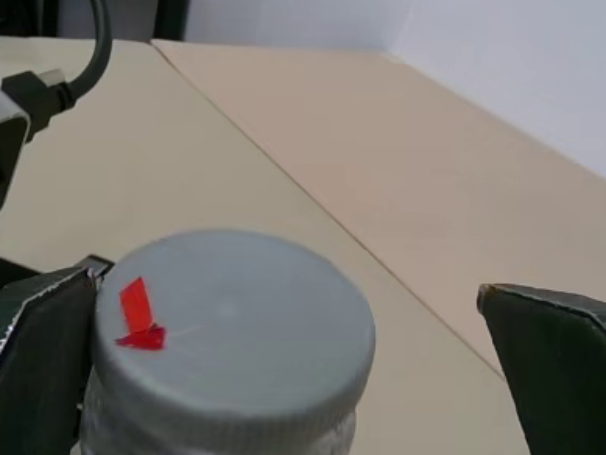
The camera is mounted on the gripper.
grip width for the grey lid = 4 cm
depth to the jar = 9 cm
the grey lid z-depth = 9 cm
